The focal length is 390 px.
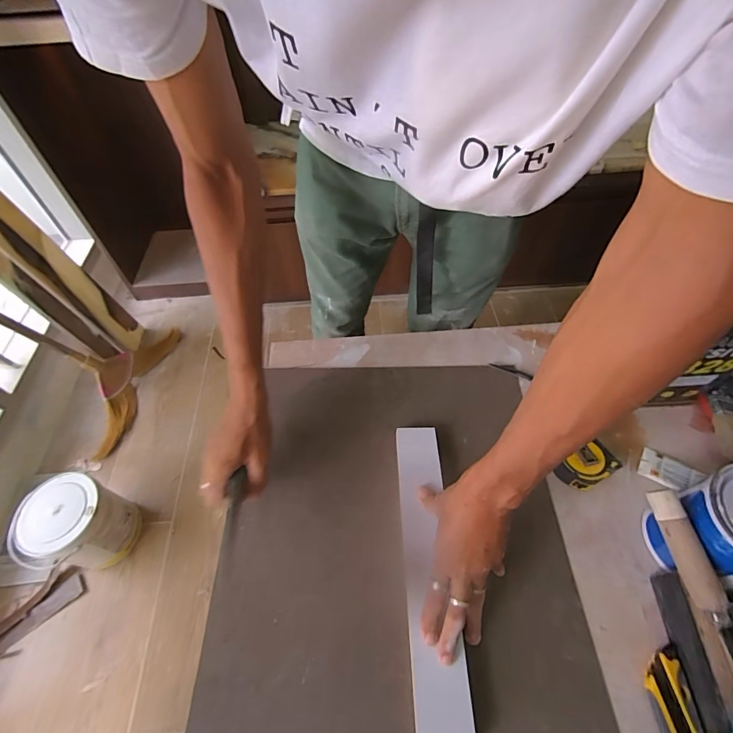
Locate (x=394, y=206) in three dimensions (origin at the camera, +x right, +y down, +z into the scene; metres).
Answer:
(0.036, -0.208, 0.498)

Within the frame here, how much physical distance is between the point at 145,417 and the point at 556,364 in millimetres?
1242

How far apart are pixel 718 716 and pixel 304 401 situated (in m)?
0.529

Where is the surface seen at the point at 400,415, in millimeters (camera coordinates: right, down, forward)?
(48, 69, 559)

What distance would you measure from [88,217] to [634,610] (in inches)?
62.93

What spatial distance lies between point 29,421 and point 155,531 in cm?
51.6

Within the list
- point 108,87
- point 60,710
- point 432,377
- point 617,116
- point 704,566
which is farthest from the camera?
point 108,87

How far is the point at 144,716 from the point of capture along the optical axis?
82.3 cm

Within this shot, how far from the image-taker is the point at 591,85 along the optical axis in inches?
6.80

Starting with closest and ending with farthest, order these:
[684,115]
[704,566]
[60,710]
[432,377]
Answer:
1. [684,115]
2. [704,566]
3. [432,377]
4. [60,710]

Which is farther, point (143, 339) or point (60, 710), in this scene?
point (143, 339)

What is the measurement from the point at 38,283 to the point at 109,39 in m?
1.069

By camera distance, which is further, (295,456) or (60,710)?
(60,710)

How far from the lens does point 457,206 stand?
0.268 metres

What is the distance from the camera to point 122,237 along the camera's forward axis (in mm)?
1352

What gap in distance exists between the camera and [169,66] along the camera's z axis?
0.833 ft

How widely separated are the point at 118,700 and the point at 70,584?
282 mm

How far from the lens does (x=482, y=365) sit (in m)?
0.616

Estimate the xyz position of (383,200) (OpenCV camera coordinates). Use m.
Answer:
(0.021, -0.218, 0.502)

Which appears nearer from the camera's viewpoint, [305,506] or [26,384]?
[305,506]

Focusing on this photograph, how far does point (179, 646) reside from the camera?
880mm

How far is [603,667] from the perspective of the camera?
1.366 ft

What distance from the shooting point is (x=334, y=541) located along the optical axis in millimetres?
489
